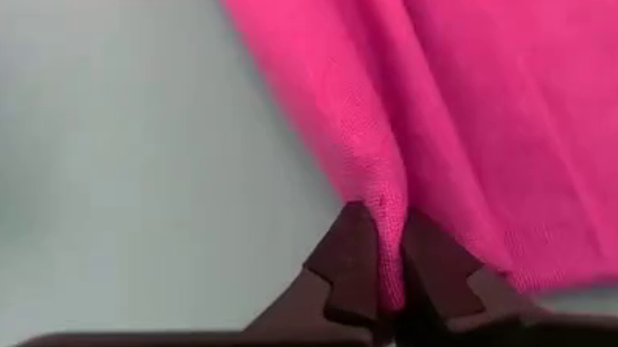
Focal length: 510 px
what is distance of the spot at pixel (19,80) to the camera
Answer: ~20.2 cm
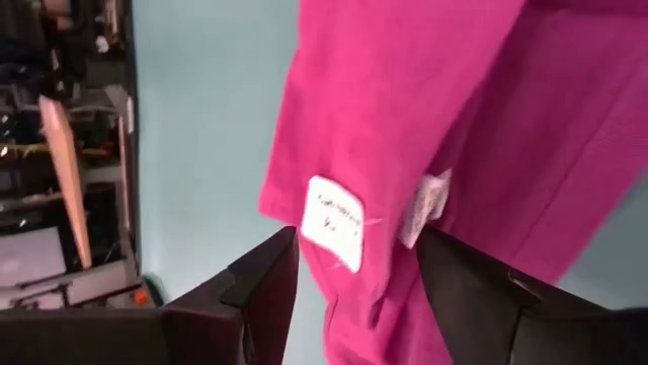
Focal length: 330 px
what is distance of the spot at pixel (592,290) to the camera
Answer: ~11.1 cm
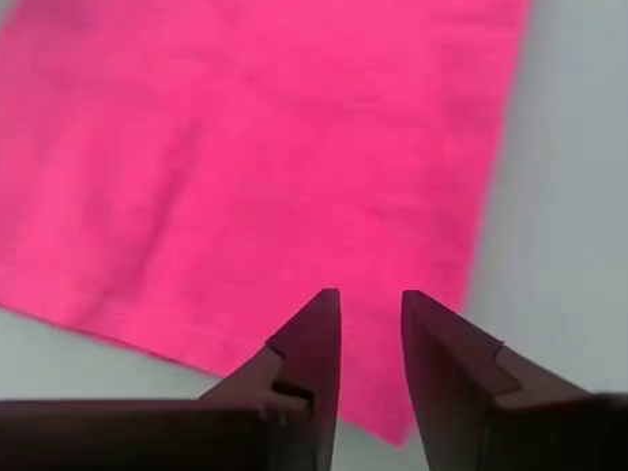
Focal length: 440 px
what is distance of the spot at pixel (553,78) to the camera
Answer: ~16.9 cm
